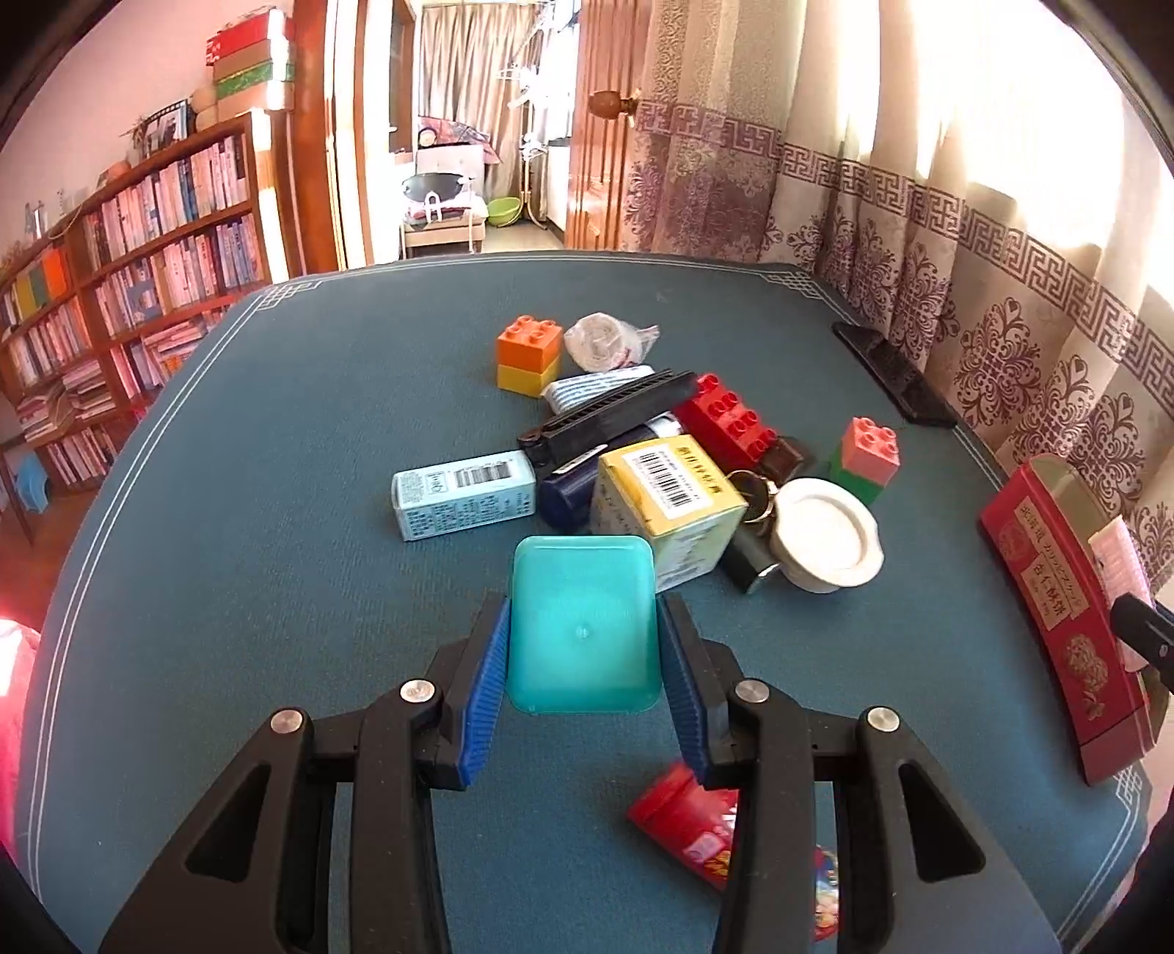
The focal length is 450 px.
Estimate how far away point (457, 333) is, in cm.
34.2
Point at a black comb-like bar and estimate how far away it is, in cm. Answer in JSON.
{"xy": [610, 419], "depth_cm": 22.0}
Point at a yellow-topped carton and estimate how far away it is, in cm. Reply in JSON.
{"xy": [665, 507], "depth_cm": 16.3}
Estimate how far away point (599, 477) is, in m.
0.188
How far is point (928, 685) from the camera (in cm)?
16.1
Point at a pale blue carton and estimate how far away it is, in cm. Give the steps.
Pixel: (467, 494)
Opposite edges: (393, 509), (536, 480)
Apparent size = sqrt((536 - 393)^2 + (509 - 480)^2) = 146 px
Real size ≈ 6.6 cm
Depth = focal length * real size / apparent size = 450 * 6.6 / 146 = 20.3 cm
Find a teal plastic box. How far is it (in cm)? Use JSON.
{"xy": [584, 624], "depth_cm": 11.2}
